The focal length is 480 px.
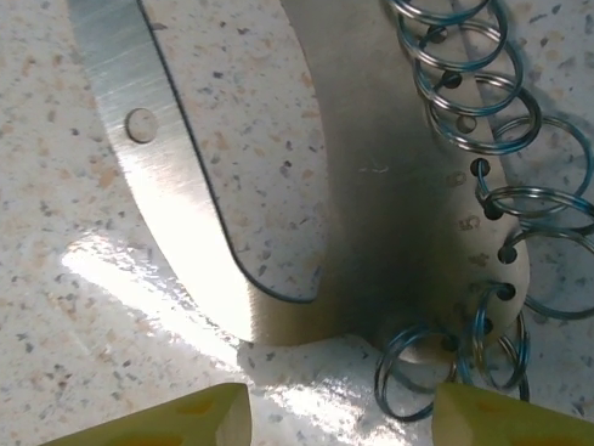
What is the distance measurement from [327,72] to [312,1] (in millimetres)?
15

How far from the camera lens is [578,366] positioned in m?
0.105

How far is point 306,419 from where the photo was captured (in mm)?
119

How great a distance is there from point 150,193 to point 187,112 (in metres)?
0.022

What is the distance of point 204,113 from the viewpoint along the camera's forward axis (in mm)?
112

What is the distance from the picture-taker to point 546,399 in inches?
4.24

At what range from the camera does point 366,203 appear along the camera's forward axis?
109mm

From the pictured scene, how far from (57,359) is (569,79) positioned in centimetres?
14.1

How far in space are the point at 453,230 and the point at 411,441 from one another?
5.4 centimetres

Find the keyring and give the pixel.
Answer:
(482, 196)

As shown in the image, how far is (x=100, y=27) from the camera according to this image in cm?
11.4

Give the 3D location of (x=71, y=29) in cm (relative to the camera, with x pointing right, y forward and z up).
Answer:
(-5.2, 11.5, 4.5)

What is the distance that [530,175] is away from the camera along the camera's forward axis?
4.00 inches

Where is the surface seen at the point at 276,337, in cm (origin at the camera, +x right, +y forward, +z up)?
(-0.5, 11.7, -2.8)

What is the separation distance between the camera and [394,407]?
114mm
